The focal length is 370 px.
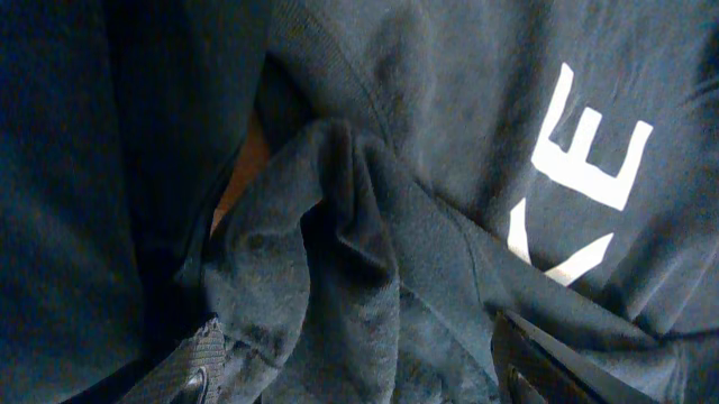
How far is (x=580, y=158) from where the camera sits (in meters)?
0.188

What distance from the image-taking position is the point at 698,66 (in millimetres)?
202

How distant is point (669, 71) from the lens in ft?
0.652

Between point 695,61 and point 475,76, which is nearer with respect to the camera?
point 475,76

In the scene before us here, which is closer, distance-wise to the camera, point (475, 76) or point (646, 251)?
point (475, 76)

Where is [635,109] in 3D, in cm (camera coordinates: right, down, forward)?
(15.0, -5.1, 19.7)

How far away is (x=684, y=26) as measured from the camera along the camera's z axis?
19.7cm

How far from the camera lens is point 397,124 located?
0.142 metres

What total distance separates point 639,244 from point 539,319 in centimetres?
8.4

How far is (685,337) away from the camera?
0.767ft

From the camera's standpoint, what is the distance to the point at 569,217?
19.1 centimetres

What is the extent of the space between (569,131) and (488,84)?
5.3cm

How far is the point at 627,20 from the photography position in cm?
18.8

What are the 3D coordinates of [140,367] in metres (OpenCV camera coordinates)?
(-0.040, 0.030, 0.065)

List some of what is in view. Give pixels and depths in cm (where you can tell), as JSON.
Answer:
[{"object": "logo", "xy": [584, 178], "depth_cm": 19.1}, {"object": "rumpled sleeve fabric", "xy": [336, 247]}]

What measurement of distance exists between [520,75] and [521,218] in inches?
2.64

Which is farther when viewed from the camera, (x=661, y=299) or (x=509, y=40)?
(x=661, y=299)

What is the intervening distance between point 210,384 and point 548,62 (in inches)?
7.22
